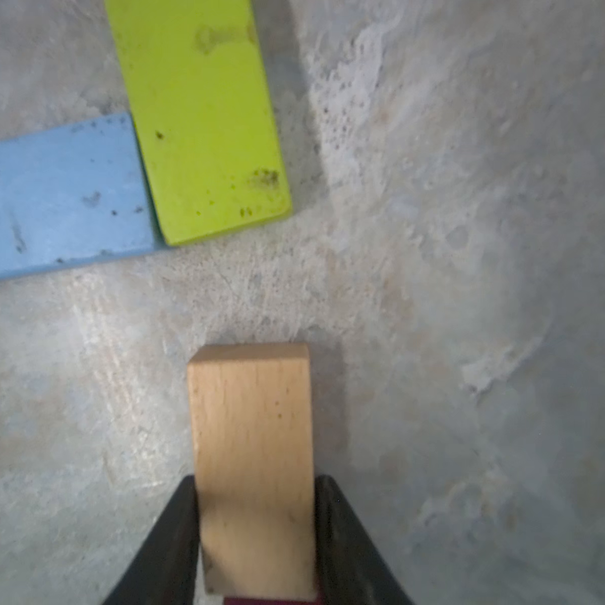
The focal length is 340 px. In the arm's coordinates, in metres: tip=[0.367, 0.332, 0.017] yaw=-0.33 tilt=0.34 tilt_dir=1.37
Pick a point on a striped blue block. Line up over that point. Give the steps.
Striped blue block: at (37, 202)
Going straight down, the gripper lands at: (264, 496)
Error right in the picture ≈ -0.052 m
Error up in the picture ≈ 0.073 m
Picture right, in the arm's axes = (cos(yaw), sin(yaw)) = (cos(-0.33), sin(-0.33)) = (0.946, -0.324)
Picture up, in the arm's axes = (-sin(yaw), cos(yaw)) = (0.324, 0.946)
Move = error right × picture right + error up × picture up = -0.052 × (0.946, -0.324) + 0.073 × (0.324, 0.946) = (-0.026, 0.086) m
Target = tip + move = (0.367, 0.332) + (-0.026, 0.086) = (0.341, 0.418) m
Distance to move = √((-0.026)² + 0.086²) = 0.090 m
Lined up already (within 0.02 m)? 0.090 ≥ 0.02, so no
